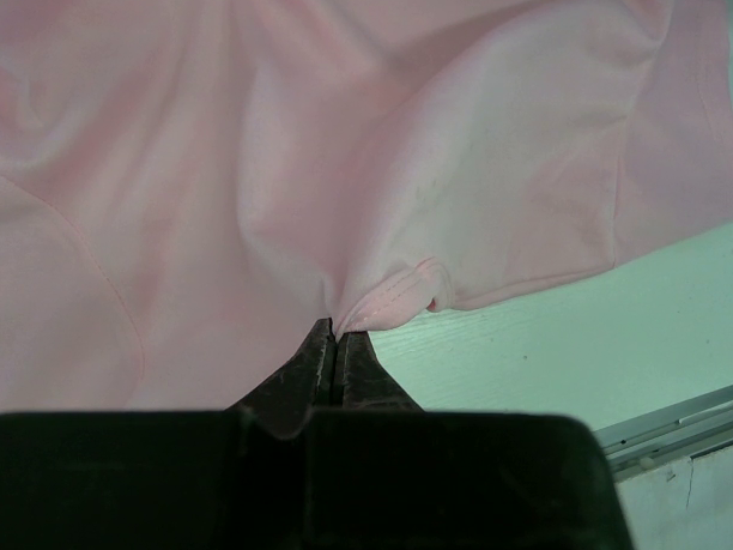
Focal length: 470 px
Which is nearer to us in this shot, the spot at x=308, y=345 or the spot at x=352, y=304? Closer: the spot at x=308, y=345
how far away is the spot at x=40, y=14 from the camera in this shot 22.0cm.
depth of the spot at x=42, y=354 23.7cm from the camera.
Estimate the true distance between the spot at x=40, y=14 and the spot at x=352, y=304. It comes to 21.4cm.
How far back from the lens is the spot at x=680, y=164? It's about 31.4cm away.
Measure the straight-line distance from the spot at x=308, y=345 to the spot at x=514, y=215. I get 20.7cm.
Could you estimate how far the spot at x=514, y=215 is from the camera? Looks like 28.8cm.
depth of the spot at x=512, y=245 Depth: 29.0cm.
